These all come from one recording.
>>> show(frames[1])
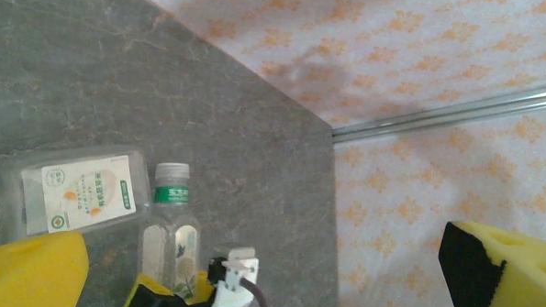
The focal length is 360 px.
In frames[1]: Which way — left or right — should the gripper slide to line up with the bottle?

left

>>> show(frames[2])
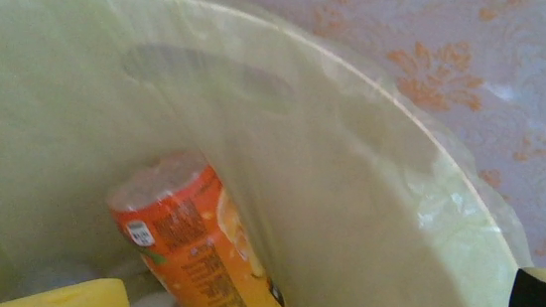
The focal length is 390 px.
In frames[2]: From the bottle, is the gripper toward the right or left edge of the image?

right

